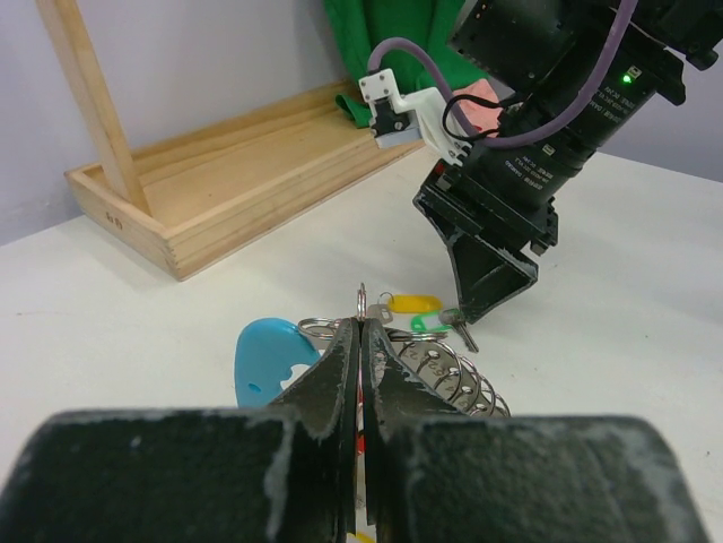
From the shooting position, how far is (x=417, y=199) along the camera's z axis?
0.981ft

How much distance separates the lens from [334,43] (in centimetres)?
78.3

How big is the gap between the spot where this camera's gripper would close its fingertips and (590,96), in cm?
18.7

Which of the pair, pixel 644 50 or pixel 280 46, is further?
pixel 280 46

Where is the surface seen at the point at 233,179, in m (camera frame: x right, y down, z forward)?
(-0.187, -0.126, 0.608)

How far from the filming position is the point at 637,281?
42.4 centimetres

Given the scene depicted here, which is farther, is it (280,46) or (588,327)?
(280,46)

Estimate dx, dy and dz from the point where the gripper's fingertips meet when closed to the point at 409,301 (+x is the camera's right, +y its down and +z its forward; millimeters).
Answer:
(40, 9, 254)

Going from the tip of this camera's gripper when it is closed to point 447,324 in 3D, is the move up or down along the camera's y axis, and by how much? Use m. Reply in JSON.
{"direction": "down", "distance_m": 0.027}

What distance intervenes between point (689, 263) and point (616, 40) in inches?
12.65

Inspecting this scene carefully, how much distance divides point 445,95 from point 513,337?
20.1cm

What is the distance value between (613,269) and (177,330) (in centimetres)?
41.9

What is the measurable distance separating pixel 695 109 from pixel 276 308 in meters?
0.629

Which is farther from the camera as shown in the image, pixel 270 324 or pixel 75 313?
pixel 75 313

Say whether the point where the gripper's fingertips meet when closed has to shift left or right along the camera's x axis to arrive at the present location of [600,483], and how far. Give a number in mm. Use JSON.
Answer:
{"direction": "right", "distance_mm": 18}

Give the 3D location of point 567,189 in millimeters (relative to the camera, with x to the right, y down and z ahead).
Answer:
(261, -106, 574)

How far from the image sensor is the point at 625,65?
23.4 cm

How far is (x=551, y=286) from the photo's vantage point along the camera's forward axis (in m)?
0.419

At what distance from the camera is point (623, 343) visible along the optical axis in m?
0.362

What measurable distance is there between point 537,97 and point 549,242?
0.305ft

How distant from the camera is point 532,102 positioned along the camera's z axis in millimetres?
268

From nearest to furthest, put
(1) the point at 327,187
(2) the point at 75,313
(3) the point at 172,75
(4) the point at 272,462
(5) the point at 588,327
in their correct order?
(4) the point at 272,462, (5) the point at 588,327, (2) the point at 75,313, (1) the point at 327,187, (3) the point at 172,75

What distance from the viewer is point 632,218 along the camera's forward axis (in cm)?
51.3

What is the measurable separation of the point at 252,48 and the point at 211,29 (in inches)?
2.80

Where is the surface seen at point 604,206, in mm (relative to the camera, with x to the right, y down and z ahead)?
(290, -79, 536)

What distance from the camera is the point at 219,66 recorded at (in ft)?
2.108

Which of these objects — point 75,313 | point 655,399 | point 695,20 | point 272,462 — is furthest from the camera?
point 75,313
